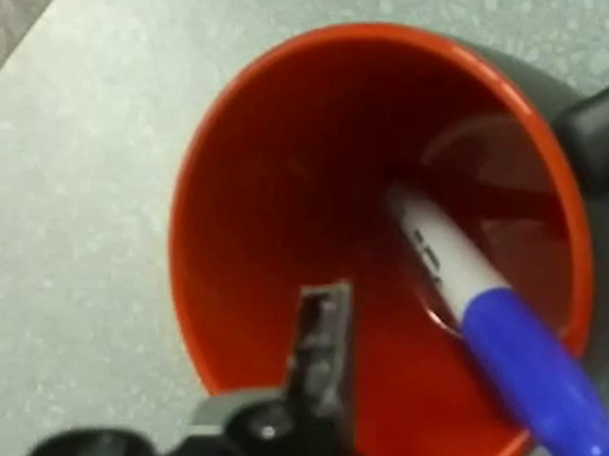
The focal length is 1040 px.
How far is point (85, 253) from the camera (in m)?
0.337
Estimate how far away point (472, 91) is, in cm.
23.2
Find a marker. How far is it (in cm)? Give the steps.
Pixel: (503, 342)
Opposite edges: (476, 361), (533, 312)
Size in pixels = √((533 − 476)² + (361 − 312)²) = 75 px
Real size ≈ 1.2 cm
Distance from the camera = focal length × real size ÷ size in pixels = 1040 × 1.2 ÷ 75 = 16.6 cm
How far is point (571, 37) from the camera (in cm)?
25.4
